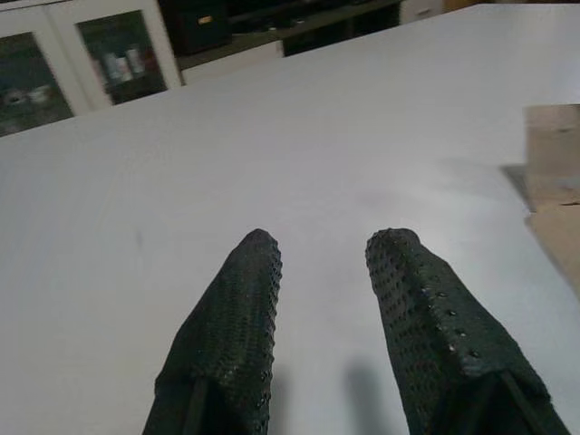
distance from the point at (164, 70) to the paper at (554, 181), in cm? 115.6cm.
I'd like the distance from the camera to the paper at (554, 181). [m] 0.240m.
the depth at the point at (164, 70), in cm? 114.4cm.
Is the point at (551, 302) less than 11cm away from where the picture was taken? No.
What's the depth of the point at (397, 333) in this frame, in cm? 7.8cm.
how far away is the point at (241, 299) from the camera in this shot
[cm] 6.9cm.
